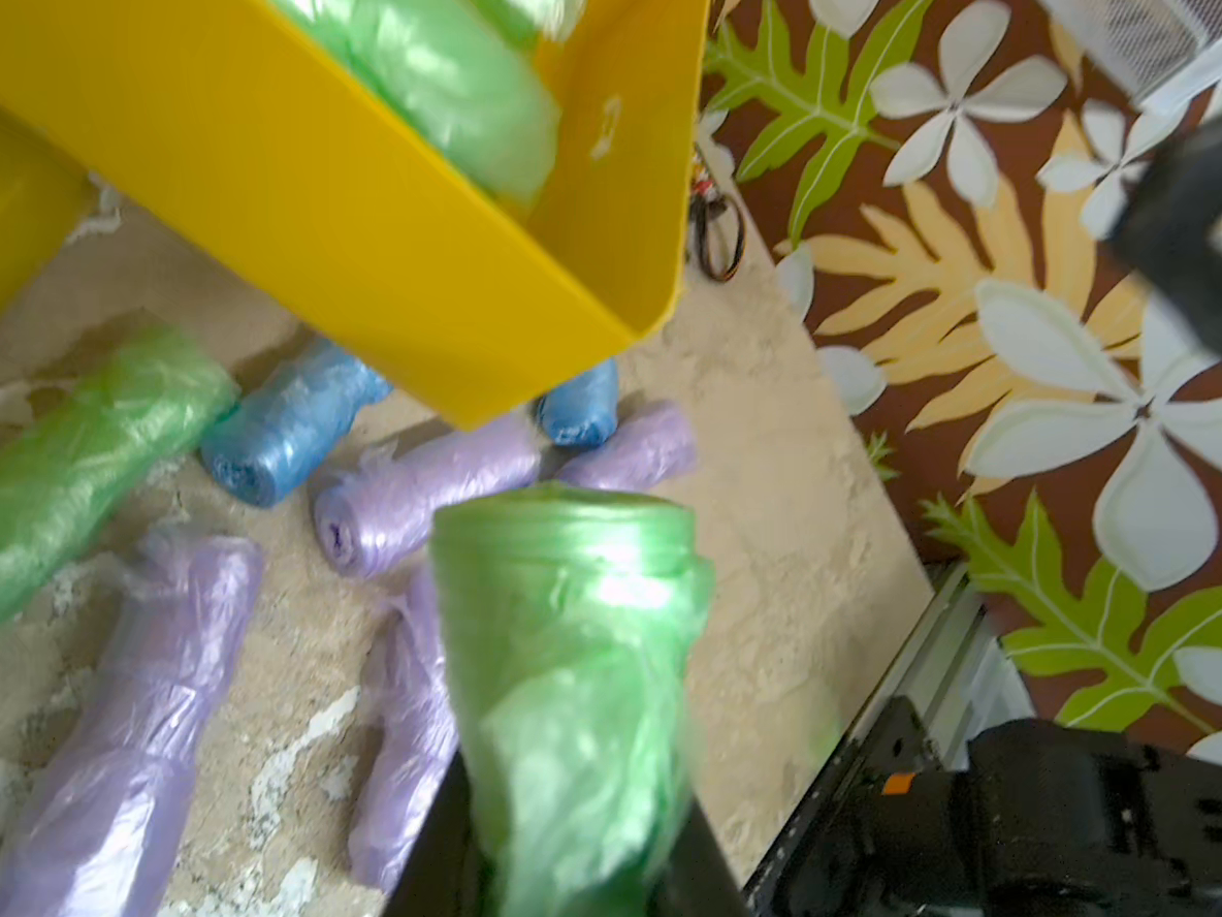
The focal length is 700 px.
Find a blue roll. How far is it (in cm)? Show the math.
Position in the image: (283, 429)
Edge pixels: (259, 388), (326, 455)
Span in the image = √((326 − 259)² + (455 − 388)²) = 95 px
Actual span ≈ 3.4 cm
Depth = focal length × actual span / span in the image = 700 × 3.4 / 95 = 25.1 cm
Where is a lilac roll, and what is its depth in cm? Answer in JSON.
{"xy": [97, 833], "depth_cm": 18.6}
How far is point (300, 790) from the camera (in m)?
0.247
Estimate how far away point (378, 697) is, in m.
0.271
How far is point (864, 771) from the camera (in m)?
0.435
